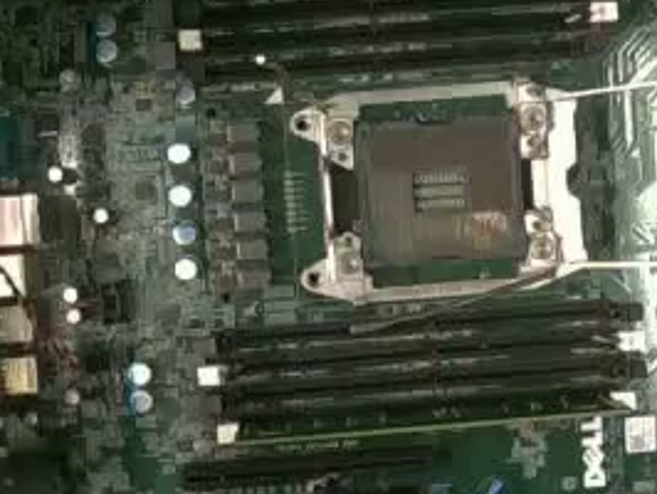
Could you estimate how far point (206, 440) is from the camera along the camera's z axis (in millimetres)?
352

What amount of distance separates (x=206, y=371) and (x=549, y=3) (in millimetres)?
177

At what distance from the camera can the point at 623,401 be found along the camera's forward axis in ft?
1.11

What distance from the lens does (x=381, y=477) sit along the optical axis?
1.161ft

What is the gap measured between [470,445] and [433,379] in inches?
1.12

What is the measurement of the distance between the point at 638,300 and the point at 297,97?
0.14 metres

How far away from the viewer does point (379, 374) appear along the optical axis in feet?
1.15

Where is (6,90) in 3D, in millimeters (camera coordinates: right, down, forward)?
(-115, -56, 342)

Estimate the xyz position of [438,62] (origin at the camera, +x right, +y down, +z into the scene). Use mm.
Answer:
(39, -66, 348)

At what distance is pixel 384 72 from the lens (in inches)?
13.69

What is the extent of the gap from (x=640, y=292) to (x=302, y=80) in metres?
0.14

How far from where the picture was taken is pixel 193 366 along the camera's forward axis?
0.35 m

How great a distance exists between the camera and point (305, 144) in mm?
348

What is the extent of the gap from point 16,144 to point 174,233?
6.5 cm

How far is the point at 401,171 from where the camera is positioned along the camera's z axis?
34.9cm

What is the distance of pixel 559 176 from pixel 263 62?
112mm

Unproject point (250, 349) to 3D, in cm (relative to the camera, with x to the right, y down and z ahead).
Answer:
(-2.8, 3.6, 34.8)

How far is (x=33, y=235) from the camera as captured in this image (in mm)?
319
